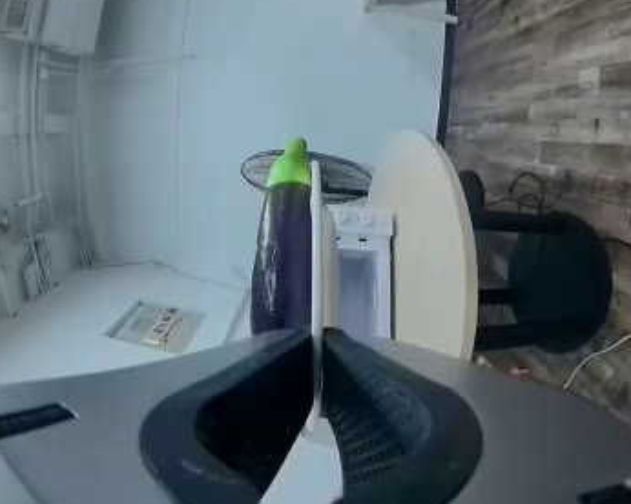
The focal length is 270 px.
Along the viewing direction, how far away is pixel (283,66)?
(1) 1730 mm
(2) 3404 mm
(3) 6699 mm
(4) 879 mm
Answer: 1
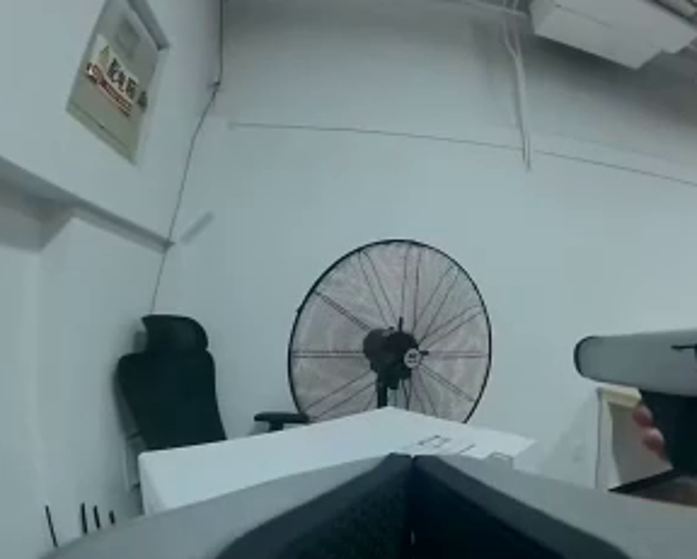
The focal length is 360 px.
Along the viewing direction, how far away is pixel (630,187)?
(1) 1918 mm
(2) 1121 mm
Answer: 1
